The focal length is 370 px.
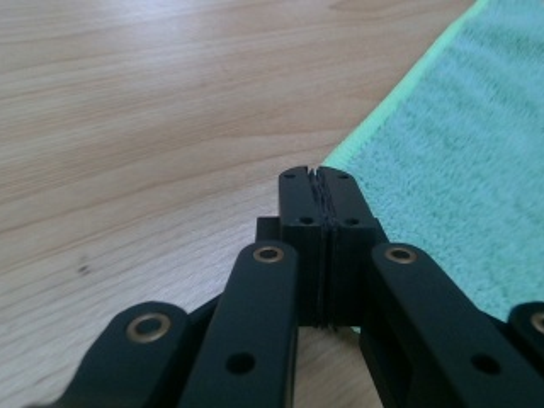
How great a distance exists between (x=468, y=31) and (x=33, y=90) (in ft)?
0.66

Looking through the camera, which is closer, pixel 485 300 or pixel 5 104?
pixel 485 300

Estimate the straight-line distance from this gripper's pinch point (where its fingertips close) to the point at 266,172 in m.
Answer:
0.03

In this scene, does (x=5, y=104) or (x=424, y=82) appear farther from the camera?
(x=424, y=82)

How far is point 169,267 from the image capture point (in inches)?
4.32

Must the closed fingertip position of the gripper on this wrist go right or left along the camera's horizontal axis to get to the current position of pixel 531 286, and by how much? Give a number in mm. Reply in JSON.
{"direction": "right", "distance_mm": 64}

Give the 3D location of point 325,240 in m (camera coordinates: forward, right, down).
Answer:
(0.083, 0.012, 0.008)

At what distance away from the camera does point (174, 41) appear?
6.03 inches

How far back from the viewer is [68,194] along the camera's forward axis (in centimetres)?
11.5

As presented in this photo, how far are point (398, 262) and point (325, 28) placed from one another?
13.9cm

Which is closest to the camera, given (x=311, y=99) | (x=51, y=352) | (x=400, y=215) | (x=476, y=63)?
(x=51, y=352)

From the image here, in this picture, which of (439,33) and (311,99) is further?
(439,33)

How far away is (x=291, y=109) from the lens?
147 mm

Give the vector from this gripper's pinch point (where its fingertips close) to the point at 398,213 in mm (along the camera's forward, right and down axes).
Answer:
(7, 26, 1)

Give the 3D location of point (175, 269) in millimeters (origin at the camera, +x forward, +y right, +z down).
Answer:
(110, -28, 19)

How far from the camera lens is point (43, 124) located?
12.5cm

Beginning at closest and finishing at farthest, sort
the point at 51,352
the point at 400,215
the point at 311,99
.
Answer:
the point at 51,352 → the point at 400,215 → the point at 311,99

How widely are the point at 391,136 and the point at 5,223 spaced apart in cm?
13.1

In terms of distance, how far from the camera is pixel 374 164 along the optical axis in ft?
0.43

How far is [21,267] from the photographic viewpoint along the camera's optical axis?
10.3 centimetres

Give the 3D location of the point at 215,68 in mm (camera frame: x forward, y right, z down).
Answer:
(150, -23, -55)

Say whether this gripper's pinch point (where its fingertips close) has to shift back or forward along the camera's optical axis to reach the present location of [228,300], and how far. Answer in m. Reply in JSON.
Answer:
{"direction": "back", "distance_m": 0.047}

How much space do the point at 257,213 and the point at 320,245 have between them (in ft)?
0.14

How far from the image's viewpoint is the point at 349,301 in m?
0.08

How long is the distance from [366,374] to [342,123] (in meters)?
0.09

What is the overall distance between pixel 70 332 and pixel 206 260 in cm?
3.9

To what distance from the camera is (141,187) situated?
120 mm
